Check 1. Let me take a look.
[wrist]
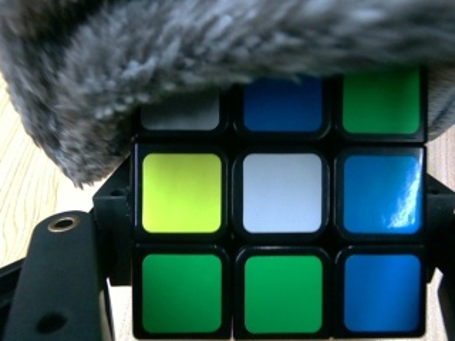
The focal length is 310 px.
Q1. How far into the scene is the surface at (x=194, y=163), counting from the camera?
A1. From the viewpoint of this photo, the surface at (x=194, y=163) is 2.7 in away.

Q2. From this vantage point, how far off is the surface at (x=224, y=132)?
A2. Along the camera's viewing axis, the surface at (x=224, y=132) is 2.7 in out.

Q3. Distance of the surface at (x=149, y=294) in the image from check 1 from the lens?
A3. The surface at (x=149, y=294) in the image from check 1 has a depth from the camera of 2.8 in.

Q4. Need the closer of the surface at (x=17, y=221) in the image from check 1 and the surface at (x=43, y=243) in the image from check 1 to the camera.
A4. The nearer to the camera, of the surface at (x=17, y=221) in the image from check 1 and the surface at (x=43, y=243) in the image from check 1, is the surface at (x=43, y=243) in the image from check 1.

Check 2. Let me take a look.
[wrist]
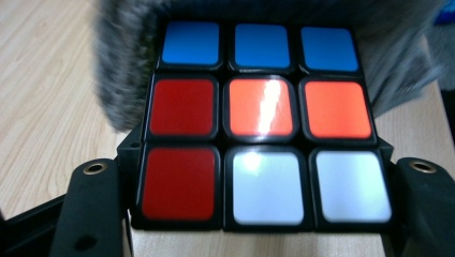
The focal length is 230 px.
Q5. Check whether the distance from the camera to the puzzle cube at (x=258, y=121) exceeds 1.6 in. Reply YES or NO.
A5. YES

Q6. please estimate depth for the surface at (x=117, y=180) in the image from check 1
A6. The surface at (x=117, y=180) in the image from check 1 is at a depth of 3.2 in.

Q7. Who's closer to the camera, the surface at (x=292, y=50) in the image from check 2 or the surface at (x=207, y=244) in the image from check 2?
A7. Out of the surface at (x=292, y=50) in the image from check 2 and the surface at (x=207, y=244) in the image from check 2, closest to the camera is the surface at (x=292, y=50) in the image from check 2.

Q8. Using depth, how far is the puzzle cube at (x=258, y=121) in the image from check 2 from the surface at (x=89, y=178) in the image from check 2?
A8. The Euclidean distance from the puzzle cube at (x=258, y=121) in the image from check 2 to the surface at (x=89, y=178) in the image from check 2 measures 2.0 in.

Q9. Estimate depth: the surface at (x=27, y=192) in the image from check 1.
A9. The distance between the lens and the surface at (x=27, y=192) in the image from check 1 is 7.7 in.

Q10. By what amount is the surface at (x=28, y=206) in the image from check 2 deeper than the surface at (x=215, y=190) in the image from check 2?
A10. The surface at (x=28, y=206) in the image from check 2 sits deeper in the scene than the surface at (x=215, y=190) in the image from check 2, by 4.6 in.

